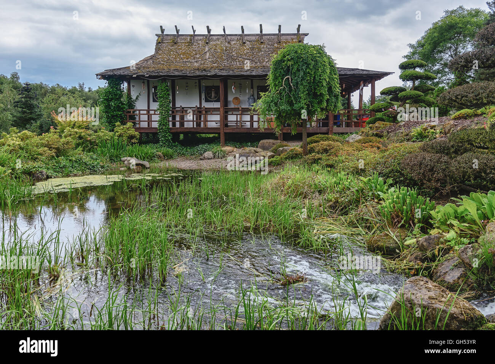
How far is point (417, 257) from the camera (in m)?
4.340
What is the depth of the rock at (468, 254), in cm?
362.9
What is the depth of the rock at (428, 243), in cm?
433.2
